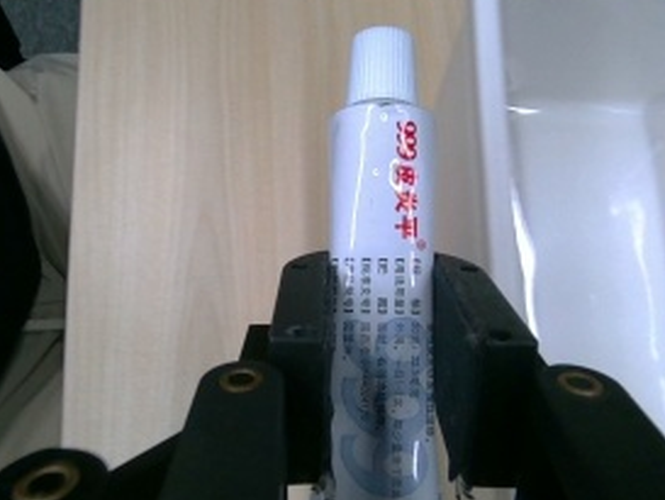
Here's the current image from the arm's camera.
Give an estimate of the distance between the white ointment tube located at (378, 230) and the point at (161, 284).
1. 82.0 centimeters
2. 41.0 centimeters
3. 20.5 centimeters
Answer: 3.
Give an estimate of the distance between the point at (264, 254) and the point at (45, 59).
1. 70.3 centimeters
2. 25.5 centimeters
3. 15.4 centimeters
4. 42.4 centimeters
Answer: 2.
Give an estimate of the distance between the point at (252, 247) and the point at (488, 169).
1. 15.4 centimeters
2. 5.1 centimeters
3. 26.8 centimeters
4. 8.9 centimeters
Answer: 1.
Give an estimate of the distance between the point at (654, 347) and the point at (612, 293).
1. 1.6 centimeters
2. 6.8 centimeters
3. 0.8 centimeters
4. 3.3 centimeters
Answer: 4.
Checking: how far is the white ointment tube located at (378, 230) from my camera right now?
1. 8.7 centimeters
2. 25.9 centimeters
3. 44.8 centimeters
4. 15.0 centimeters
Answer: 1.
